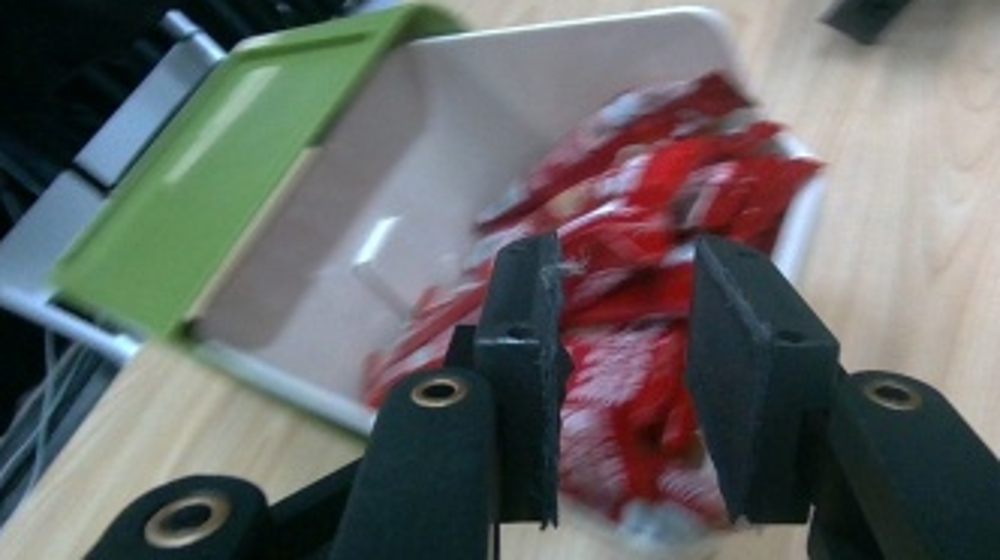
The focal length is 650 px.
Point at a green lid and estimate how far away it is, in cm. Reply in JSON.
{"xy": [143, 263], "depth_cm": 23.1}
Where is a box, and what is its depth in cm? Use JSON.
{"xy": [284, 221], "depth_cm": 21.7}
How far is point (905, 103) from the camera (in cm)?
26.7
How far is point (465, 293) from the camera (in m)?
0.24
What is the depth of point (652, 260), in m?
0.17
